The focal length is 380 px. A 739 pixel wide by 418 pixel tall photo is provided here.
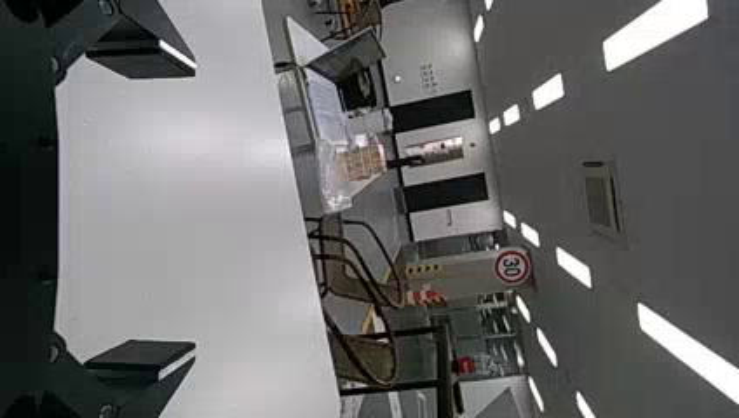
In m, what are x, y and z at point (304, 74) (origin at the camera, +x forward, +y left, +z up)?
(1.126, 0.212, 0.398)

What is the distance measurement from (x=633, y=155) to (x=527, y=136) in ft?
11.081

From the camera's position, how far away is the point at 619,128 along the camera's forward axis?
133.04 inches

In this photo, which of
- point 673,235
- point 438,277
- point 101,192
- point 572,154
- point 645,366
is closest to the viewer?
point 101,192

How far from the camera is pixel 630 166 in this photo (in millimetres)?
3330

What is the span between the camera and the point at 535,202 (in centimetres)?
669.1

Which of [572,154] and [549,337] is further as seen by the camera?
[549,337]

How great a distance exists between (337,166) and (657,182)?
2884 mm

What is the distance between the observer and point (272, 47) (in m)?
3.045

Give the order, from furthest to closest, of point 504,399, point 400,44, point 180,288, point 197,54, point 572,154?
point 400,44 > point 572,154 > point 504,399 > point 197,54 > point 180,288

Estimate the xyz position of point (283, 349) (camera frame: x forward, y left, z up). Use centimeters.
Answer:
(50.5, 12.3, -19.0)

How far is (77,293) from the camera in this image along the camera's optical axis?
25.0 cm

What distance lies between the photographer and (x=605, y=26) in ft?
11.022

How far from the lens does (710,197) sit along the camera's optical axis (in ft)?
7.898

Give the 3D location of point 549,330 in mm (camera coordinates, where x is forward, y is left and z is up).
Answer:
(7463, -3459, -2440)

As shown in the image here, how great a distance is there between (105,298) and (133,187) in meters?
0.094

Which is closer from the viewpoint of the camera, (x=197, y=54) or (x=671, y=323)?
(x=197, y=54)

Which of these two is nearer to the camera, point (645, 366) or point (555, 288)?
point (645, 366)

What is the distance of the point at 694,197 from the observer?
2.556 meters

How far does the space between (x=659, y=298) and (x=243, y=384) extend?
3.859 meters

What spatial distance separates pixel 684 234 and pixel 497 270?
7.390ft

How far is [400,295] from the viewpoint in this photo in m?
2.064

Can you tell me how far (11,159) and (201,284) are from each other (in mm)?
300
